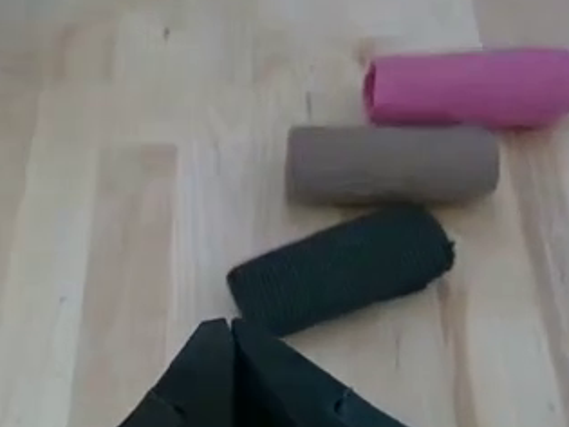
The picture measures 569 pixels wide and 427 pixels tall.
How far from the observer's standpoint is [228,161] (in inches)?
13.70

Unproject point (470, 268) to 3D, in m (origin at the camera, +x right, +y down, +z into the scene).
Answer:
(0.093, 0.029, 0.322)

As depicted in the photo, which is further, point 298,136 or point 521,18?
point 521,18

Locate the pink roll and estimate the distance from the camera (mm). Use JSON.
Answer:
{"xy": [474, 89], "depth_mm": 335}

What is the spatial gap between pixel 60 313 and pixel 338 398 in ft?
0.857

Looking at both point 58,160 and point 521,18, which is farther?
point 521,18

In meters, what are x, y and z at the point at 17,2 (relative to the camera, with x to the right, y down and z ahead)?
(-0.196, -0.156, 0.408)

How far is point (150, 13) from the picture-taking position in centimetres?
40.3

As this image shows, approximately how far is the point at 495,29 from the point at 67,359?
12.85 inches

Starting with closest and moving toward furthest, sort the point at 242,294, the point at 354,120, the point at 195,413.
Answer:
the point at 195,413, the point at 242,294, the point at 354,120

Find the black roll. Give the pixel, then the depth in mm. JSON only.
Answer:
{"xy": [340, 266], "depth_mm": 287}

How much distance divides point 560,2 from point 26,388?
398mm

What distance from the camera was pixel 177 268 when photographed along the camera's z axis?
0.315m

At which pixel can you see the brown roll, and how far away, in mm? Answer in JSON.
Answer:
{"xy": [392, 163], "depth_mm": 313}

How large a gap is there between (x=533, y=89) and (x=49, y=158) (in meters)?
0.275

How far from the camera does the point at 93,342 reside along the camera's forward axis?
29.4cm

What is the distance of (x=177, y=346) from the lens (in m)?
0.295

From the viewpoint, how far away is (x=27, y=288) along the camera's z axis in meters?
0.306

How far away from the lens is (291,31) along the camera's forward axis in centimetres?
39.7

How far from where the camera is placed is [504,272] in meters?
0.322
